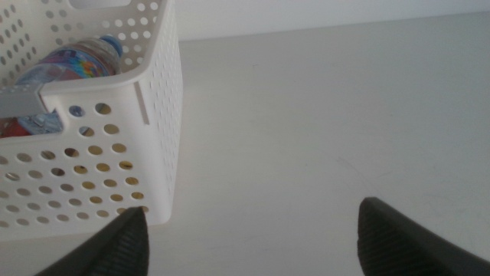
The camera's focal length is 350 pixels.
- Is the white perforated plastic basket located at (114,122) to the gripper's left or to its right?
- Left.
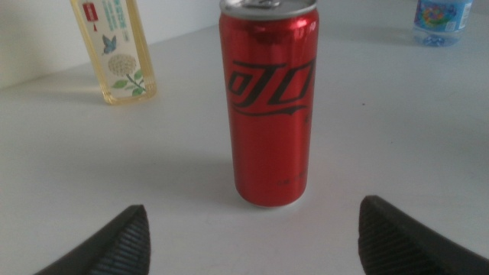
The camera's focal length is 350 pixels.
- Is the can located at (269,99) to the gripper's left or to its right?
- Right.
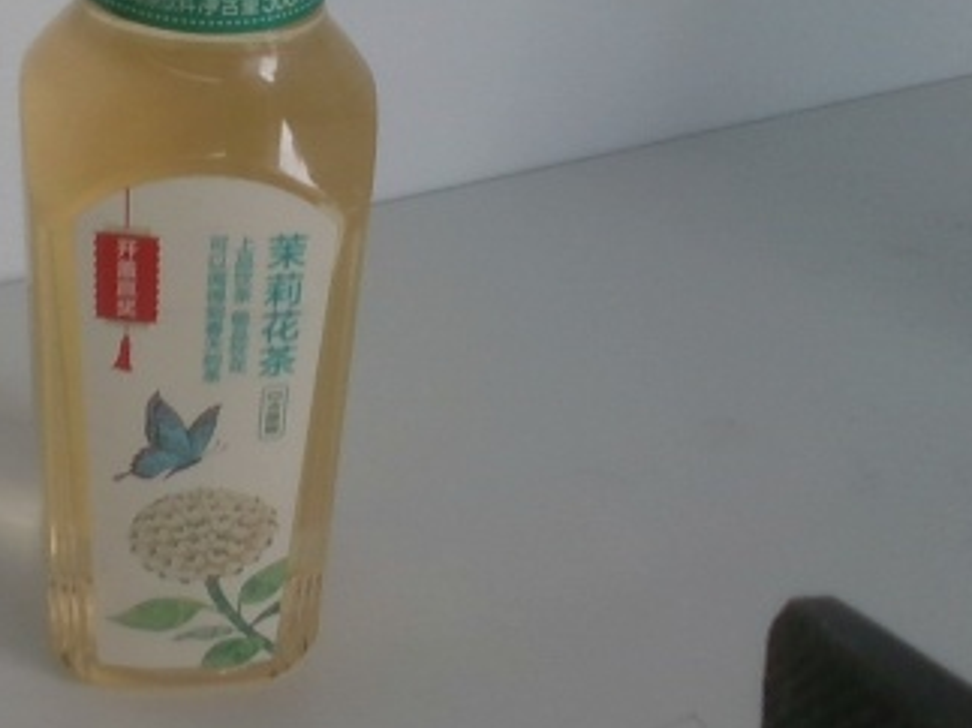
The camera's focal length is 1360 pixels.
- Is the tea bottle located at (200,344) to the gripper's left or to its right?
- Left.
